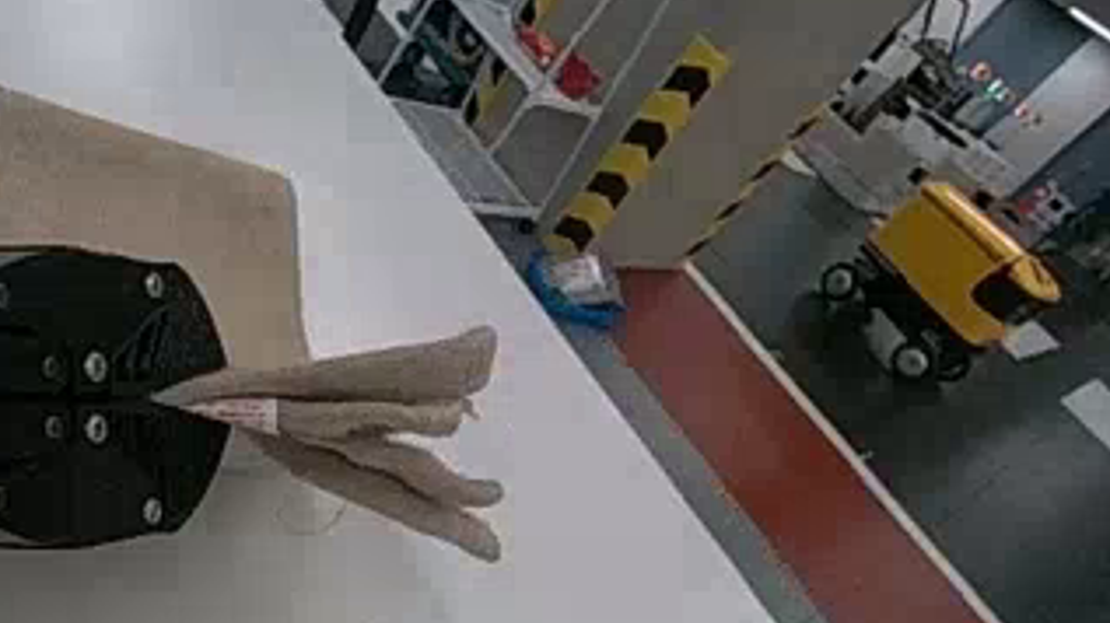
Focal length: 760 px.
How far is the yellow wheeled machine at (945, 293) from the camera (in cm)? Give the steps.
Actual size ≈ 74.4 cm
Edges: (884, 225), (991, 345)
Size in the image = √((991 − 884)² + (345 − 225)²) = 161 px
Depth = focal length × actual size ÷ size in the image = 760 × 74.4 ÷ 161 = 351.2 cm
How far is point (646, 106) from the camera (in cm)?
223.4
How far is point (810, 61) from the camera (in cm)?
236.7
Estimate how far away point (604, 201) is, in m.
2.43
